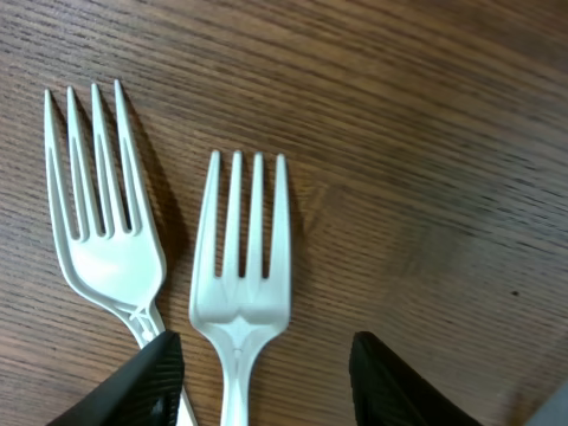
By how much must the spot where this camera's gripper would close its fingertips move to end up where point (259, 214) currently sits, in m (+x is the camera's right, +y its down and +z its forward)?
(-0.002, -0.033, 0.013)

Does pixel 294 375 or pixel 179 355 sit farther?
pixel 294 375

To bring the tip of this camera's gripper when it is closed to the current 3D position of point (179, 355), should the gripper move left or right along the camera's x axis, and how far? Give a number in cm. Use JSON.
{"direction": "left", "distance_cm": 2.1}

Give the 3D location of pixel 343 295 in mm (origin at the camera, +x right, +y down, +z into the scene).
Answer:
(19, 26, 123)

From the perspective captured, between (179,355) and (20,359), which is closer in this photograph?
(179,355)

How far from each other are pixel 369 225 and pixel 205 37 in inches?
2.70

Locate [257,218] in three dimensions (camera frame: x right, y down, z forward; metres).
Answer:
(-0.008, 0.002, 0.109)

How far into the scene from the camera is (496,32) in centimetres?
9.9

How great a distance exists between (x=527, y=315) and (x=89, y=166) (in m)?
0.145

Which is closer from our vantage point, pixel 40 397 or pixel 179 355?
pixel 179 355

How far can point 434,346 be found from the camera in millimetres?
132

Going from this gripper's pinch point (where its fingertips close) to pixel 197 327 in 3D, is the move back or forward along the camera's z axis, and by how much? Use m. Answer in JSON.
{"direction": "forward", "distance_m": 0.020}

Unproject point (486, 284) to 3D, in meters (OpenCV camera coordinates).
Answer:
(0.065, 0.023, 0.125)

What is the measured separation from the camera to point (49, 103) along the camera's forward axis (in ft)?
0.318

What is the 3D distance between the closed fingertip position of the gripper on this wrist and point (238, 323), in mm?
22

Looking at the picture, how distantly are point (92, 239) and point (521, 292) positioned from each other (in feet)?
0.441

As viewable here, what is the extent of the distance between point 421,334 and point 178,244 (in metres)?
0.086

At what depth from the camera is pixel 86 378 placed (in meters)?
0.130

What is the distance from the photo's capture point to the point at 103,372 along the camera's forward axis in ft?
0.425

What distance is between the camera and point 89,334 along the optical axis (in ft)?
0.406

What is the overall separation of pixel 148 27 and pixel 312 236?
7.1cm

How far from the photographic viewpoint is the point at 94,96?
0.097 metres

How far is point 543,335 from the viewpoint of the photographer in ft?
0.438

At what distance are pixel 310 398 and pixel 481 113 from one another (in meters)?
0.108

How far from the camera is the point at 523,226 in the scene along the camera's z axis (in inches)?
4.67
